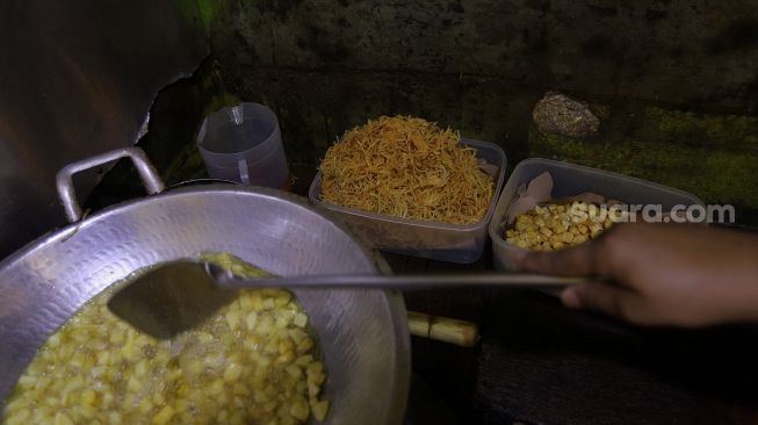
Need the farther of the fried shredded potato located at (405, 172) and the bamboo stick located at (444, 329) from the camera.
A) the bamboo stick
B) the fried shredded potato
B
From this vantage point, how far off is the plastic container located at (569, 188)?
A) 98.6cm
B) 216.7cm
A
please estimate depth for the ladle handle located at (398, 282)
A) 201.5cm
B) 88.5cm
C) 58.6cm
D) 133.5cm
C
